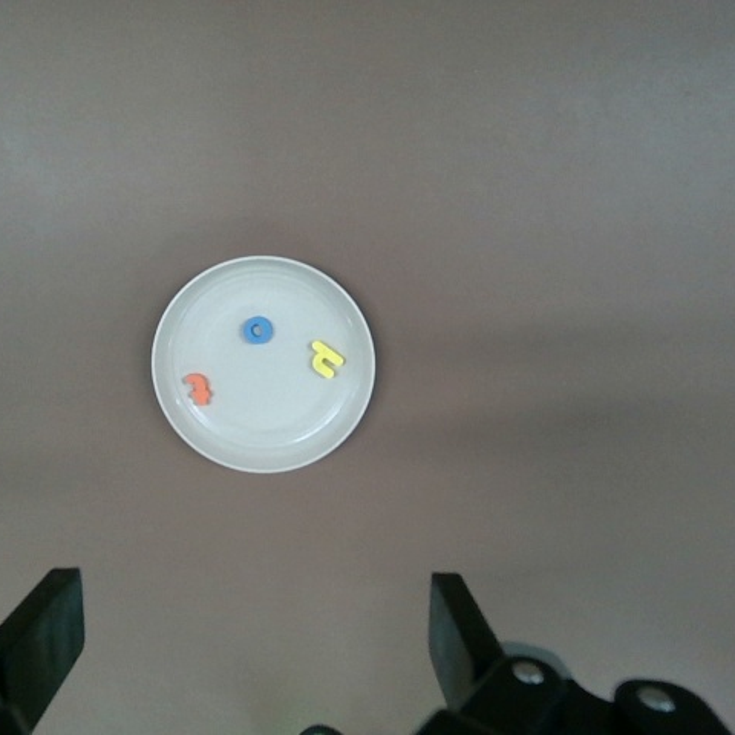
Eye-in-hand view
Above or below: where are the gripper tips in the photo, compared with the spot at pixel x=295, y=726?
above
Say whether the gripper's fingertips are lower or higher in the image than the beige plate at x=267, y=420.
lower
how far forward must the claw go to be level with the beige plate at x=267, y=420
roughly 39.7 cm
